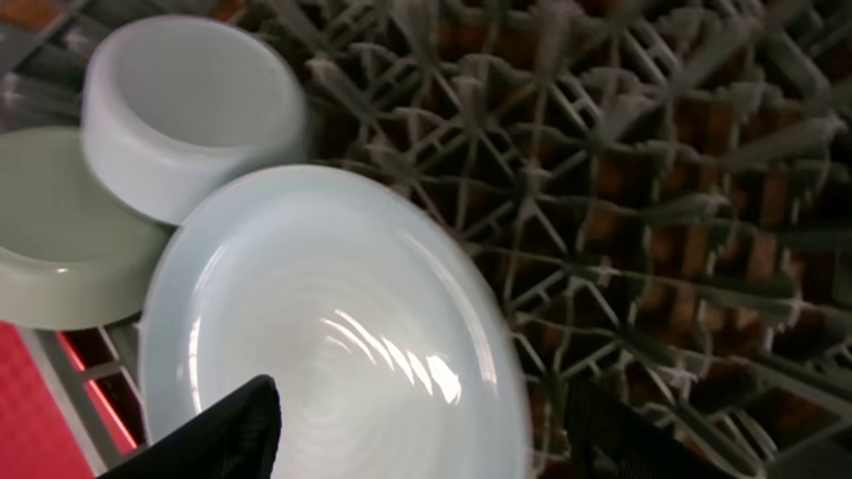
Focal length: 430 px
How much should the hand move in the plane perpendicular to the gripper's axis to point right at the white bowl at (196, 113) in centimeters? Return JSON. Count right and down as positive.
Answer: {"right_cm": -11, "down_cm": -4}
Along the approach direction, how far must the gripper still advance to reach the white bowl at (196, 113) in centimeters? Return JSON.
Answer: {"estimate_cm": 14}
